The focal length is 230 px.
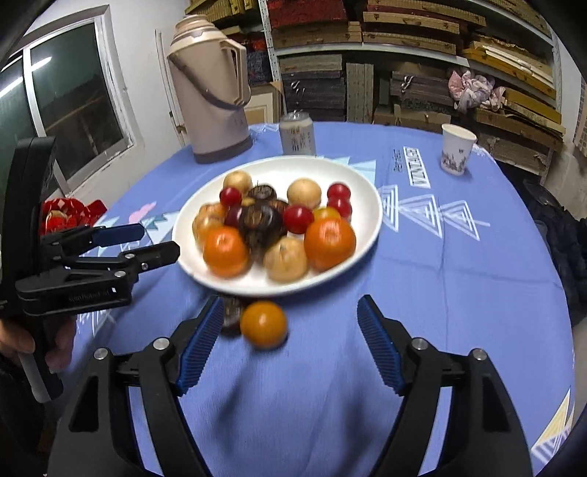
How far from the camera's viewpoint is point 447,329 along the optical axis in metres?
0.155

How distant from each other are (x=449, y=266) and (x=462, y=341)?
0.291ft

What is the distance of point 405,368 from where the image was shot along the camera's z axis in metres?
0.063

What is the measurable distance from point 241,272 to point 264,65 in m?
1.499

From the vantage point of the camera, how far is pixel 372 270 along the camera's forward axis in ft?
0.717

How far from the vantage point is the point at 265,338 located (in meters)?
0.160

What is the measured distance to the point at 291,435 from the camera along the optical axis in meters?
0.119

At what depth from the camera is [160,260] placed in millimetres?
146

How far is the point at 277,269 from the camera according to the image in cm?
19.6

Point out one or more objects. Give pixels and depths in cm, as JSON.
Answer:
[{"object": "dark fruit", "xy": [230, 316], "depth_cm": 18.3}, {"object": "small orange fruit", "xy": [263, 324], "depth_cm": 16.2}, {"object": "white plate", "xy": [370, 206], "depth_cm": 25.0}]

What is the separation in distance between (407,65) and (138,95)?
1.626m

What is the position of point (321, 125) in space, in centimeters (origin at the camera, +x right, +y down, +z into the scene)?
(8.7, -32.0, 56.2)

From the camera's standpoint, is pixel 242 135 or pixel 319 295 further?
pixel 242 135

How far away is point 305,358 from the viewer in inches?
6.54

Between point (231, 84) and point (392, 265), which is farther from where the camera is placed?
point (231, 84)

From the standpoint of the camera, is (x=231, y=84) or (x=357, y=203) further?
(x=231, y=84)

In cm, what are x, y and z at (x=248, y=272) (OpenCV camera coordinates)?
(-4.3, 3.2, 22.8)

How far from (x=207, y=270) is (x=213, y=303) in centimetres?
13.4
